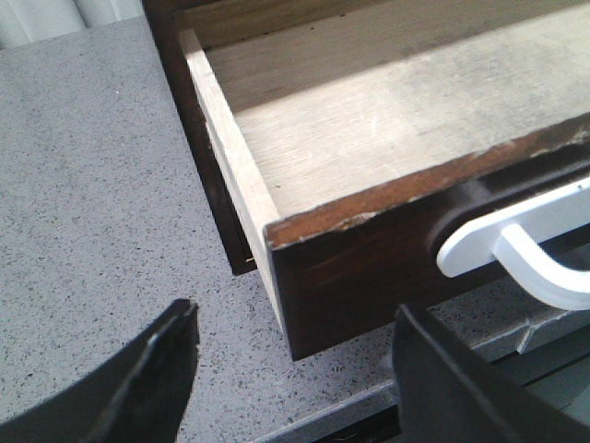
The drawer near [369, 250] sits 13.6cm from the camera.
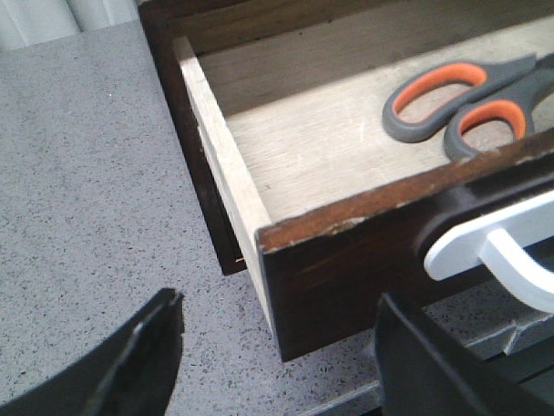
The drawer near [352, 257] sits 13.9cm from the camera.
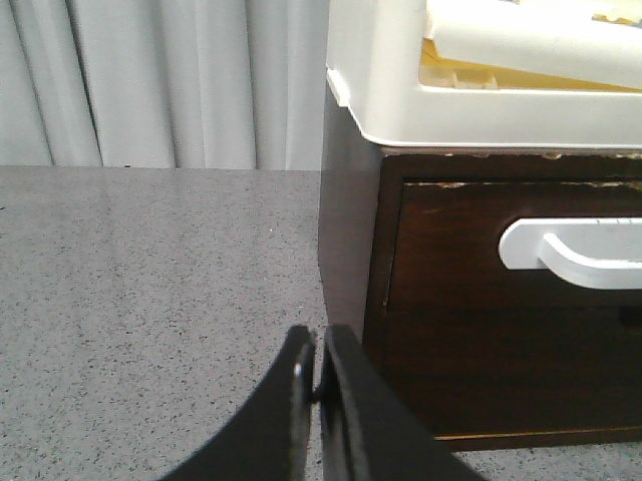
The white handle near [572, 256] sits 24.2cm from the camera.
